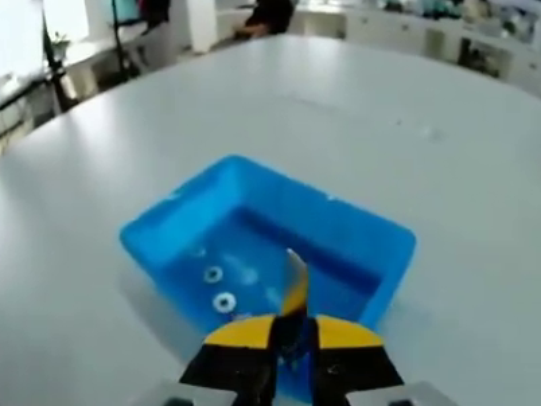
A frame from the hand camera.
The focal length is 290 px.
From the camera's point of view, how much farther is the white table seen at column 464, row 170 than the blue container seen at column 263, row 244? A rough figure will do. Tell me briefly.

61 mm, approximately.

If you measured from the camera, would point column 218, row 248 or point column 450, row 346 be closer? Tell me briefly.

That's point column 450, row 346.

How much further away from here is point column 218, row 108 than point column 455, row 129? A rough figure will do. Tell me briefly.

That's about 92 mm.

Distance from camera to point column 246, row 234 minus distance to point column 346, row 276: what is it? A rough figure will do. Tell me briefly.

My estimate is 38 mm.

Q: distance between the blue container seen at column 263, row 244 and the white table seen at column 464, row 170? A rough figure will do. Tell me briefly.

Roughly 268 mm.

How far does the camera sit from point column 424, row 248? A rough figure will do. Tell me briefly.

I'd say 224 mm.

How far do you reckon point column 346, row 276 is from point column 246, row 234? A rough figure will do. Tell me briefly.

91 mm or so.

